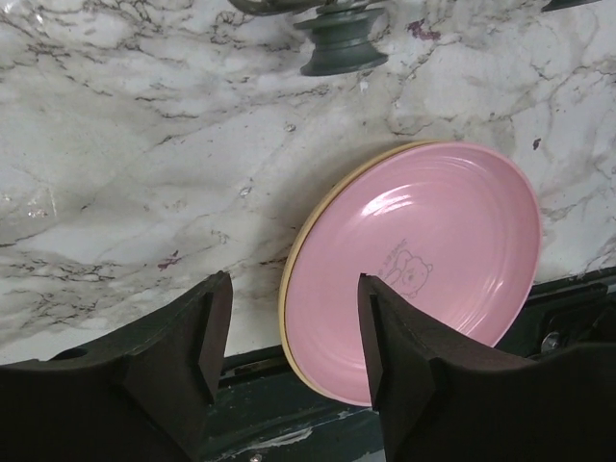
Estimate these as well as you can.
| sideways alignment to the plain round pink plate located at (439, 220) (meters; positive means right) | 0.098 |
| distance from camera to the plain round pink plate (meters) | 0.268 |
